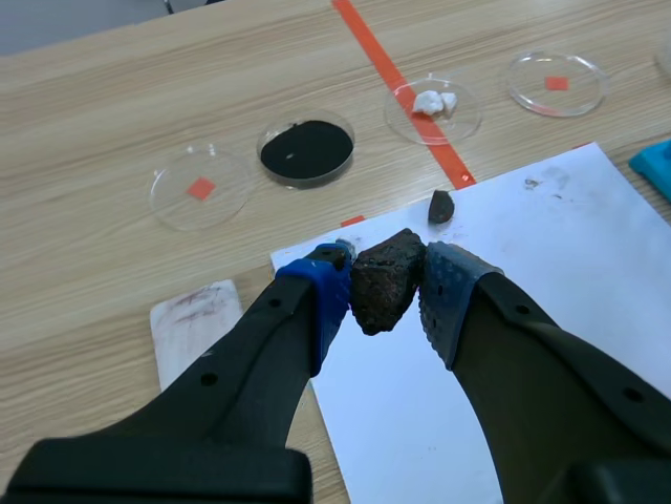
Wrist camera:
distance camera the separate dark rock at (383, 294)
Use cm. Leave out the unit. 13.4
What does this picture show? A gripper with blue-tipped fingers holds a dark, rock-like lump above a sheet of white paper, with several shallow round dishes nearby.
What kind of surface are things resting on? They are on a light wood-grain tabletop.
